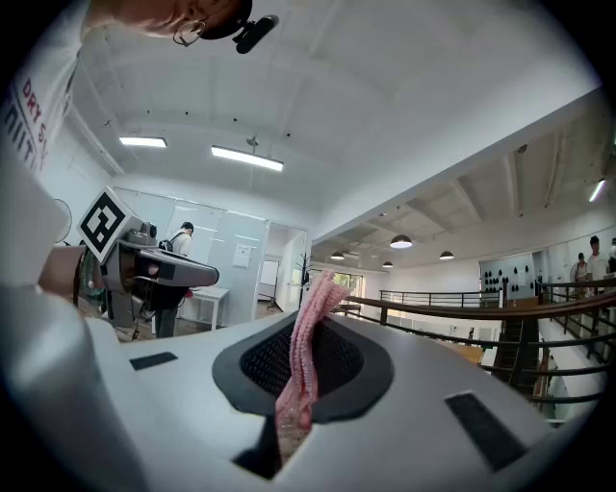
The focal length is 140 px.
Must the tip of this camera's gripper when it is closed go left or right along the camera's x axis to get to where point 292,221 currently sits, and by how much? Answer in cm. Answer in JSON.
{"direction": "left", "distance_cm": 37.3}

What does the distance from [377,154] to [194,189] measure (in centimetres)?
358.6

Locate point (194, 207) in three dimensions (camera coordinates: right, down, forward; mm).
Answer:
(-2424, -745, 2601)

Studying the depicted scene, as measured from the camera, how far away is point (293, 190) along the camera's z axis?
11.222ft

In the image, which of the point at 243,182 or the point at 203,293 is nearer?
the point at 203,293

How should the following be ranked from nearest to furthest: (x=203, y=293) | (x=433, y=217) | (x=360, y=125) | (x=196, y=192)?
(x=203, y=293) < (x=360, y=125) < (x=196, y=192) < (x=433, y=217)

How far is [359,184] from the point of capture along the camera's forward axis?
6.846ft

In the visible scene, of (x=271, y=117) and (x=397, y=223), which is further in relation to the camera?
(x=397, y=223)

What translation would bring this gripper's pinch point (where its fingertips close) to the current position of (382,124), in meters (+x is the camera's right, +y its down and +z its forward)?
(1.081, -1.769, 1.539)

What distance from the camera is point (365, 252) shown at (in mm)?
6274

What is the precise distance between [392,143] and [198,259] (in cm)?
372.0

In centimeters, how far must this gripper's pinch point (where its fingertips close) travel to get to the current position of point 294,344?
2.6

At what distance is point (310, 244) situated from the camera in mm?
3341

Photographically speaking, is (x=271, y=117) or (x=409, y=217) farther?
(x=409, y=217)

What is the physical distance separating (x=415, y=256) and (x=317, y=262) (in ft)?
13.661

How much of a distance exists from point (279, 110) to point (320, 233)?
8.207 ft

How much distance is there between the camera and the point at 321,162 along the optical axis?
2.766m

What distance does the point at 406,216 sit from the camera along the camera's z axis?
397.1 centimetres

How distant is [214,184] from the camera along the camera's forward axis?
2798mm

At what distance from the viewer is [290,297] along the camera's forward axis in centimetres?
350.7

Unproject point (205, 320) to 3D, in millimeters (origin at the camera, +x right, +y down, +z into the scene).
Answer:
(-2004, 1528, 2279)

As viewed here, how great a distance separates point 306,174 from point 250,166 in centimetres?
128.7

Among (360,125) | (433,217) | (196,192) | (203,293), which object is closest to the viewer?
(203,293)

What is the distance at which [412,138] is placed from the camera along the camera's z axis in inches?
47.26

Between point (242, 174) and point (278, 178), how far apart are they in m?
0.866

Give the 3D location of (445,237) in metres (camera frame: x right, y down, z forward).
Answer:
(4.983, -0.151, 4.182)

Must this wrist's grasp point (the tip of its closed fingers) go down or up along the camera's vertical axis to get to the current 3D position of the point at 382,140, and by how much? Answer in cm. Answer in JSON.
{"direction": "up", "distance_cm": 146.1}
